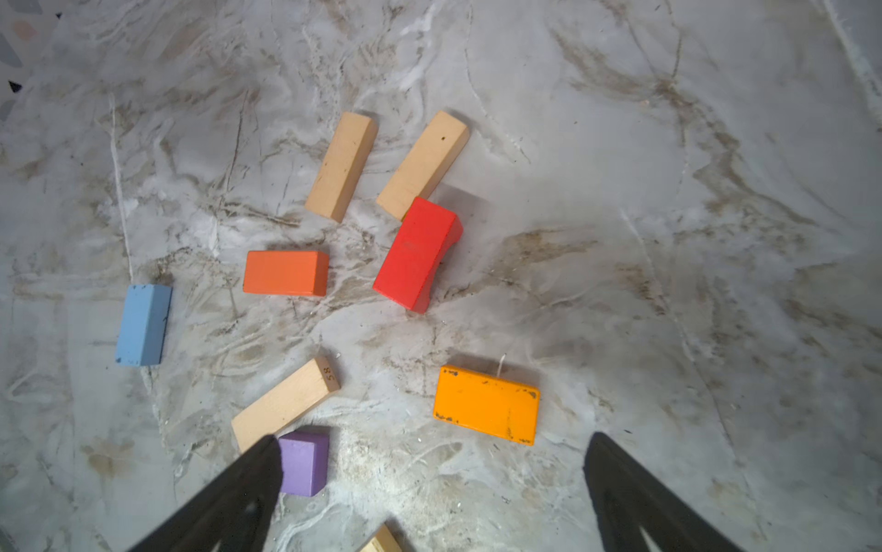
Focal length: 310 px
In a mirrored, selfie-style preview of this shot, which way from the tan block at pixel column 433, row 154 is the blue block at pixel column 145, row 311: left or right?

right

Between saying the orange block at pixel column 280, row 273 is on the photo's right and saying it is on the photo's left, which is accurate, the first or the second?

the second

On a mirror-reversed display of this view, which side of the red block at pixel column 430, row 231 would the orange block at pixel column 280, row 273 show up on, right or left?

right

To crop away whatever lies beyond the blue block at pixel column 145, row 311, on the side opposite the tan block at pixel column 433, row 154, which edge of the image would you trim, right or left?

left

